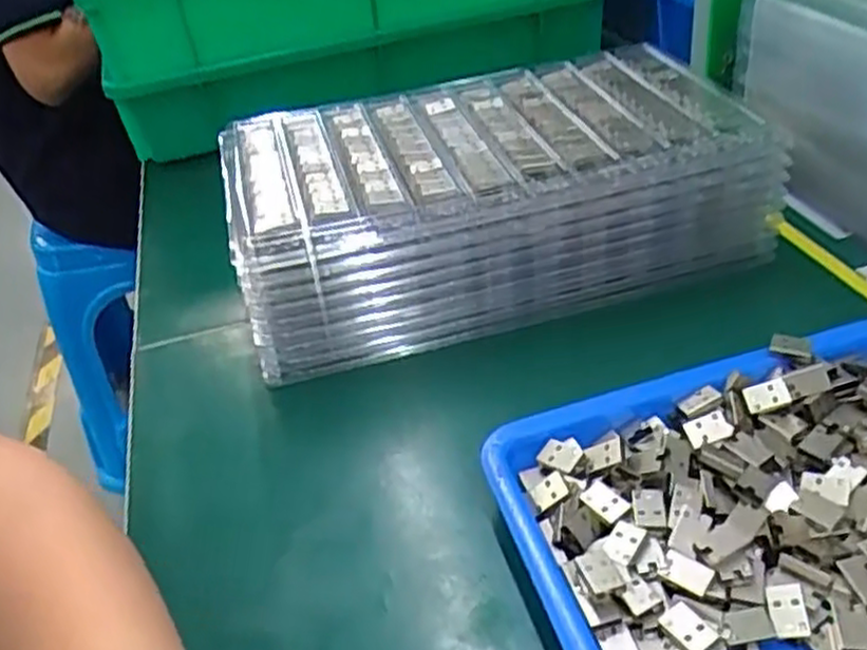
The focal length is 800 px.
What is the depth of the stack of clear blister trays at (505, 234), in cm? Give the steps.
Edges: (230, 264), (776, 136)
True size ≈ 34.2 cm
Size in pixels = √((776 - 230)² + (264 - 136)²) = 561 px
Distance from the camera = focal length · true size / size in pixels = 800 · 34.2 / 561 = 48.8 cm
